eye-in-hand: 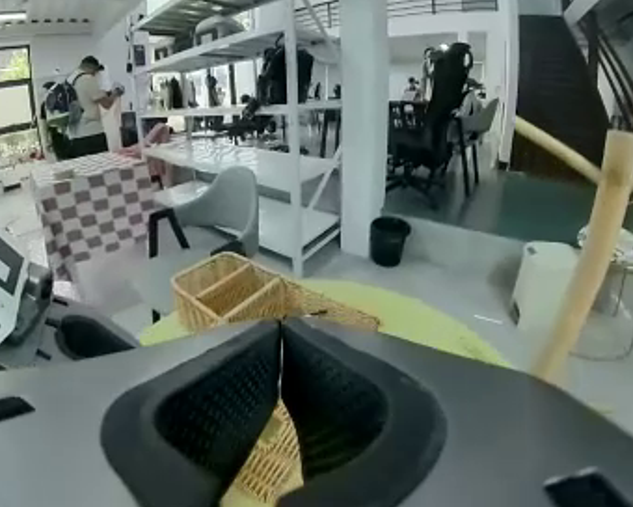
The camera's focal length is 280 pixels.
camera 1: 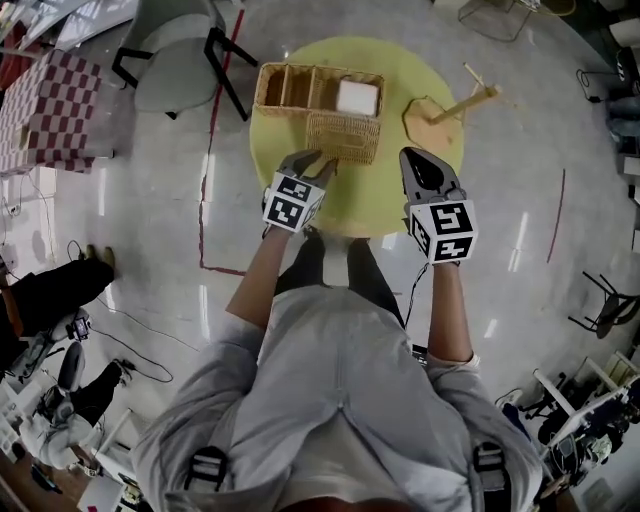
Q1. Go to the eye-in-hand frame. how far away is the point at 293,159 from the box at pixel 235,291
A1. About 3.6 ft apart.

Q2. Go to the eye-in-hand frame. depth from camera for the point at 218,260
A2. About 1.6 ft.

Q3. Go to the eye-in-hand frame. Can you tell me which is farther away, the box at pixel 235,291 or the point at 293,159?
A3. The farther one is the point at 293,159.

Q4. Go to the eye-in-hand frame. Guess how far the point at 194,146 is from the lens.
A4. Maybe 7.9 ft.

